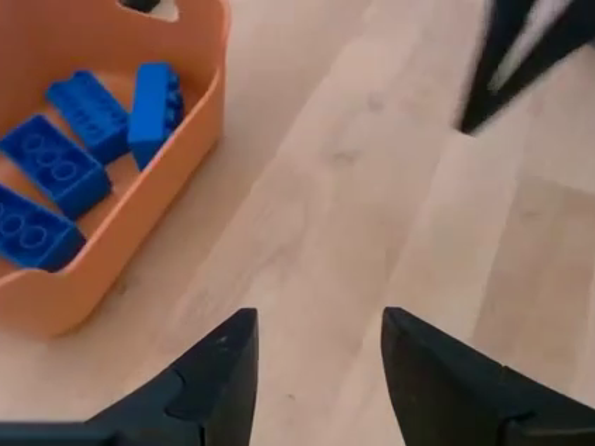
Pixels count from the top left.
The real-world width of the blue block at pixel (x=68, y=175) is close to 0.03 m.
